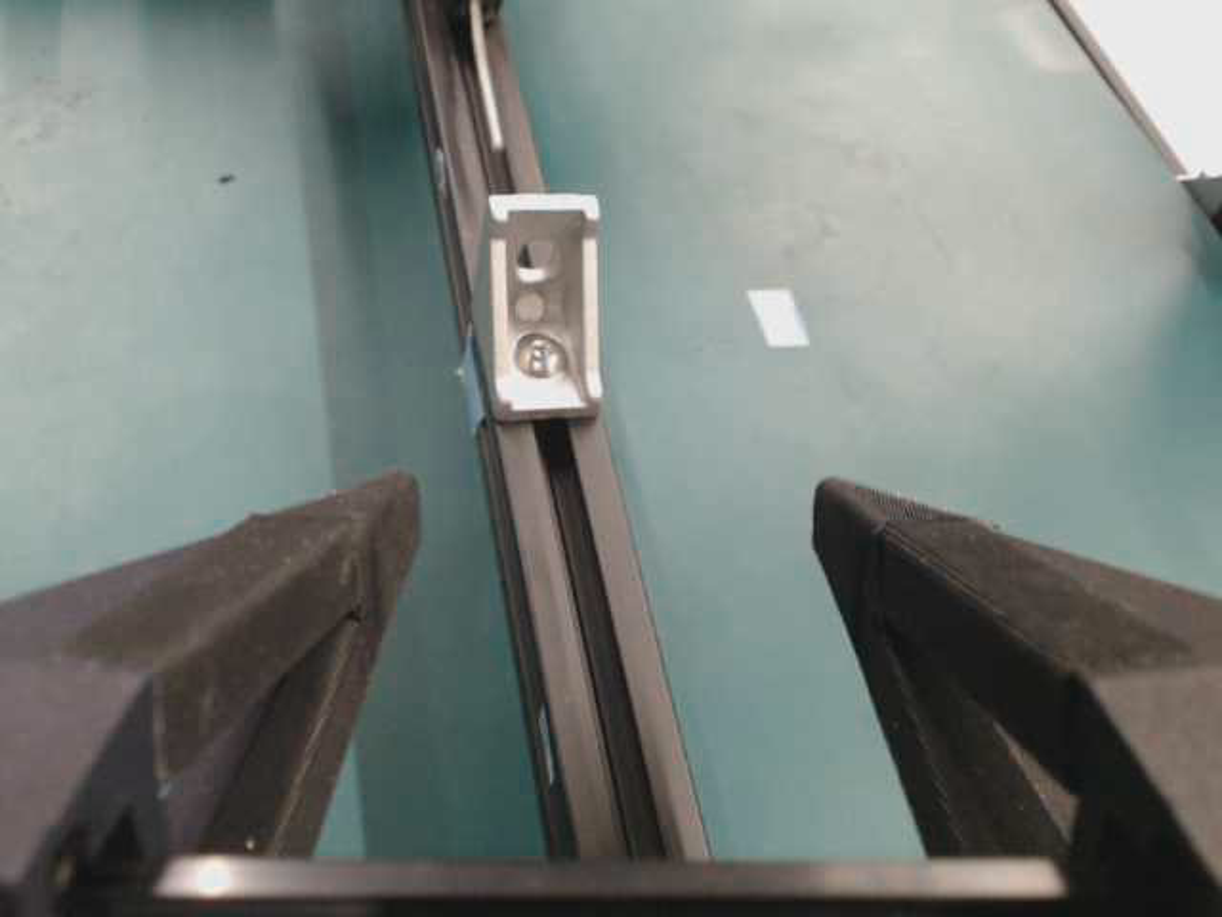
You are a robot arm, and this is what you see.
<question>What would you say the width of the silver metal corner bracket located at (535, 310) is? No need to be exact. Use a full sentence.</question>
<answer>A grasp on the silver metal corner bracket located at (535, 310) requires a jaw opening of about 0.02 metres.</answer>
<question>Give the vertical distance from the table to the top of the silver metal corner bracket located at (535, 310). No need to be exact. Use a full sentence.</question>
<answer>The top of the silver metal corner bracket located at (535, 310) is 0.06 metres above the table.</answer>
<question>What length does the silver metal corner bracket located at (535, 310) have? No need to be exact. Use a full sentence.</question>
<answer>Based on the photo, the length of the silver metal corner bracket located at (535, 310) is estimated at 0.04 metres.</answer>
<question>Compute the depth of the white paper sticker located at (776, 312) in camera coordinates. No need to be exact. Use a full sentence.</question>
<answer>The estimated depth of the white paper sticker located at (776, 312) from the camera is 0.28 metres.</answer>
